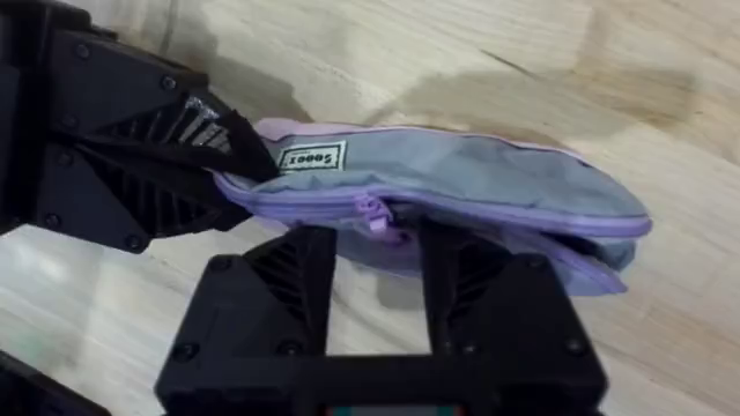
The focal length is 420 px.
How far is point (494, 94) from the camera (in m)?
0.26
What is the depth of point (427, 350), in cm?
29.4
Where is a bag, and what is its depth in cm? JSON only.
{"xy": [463, 185], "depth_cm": 20.0}
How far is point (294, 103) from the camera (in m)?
0.28
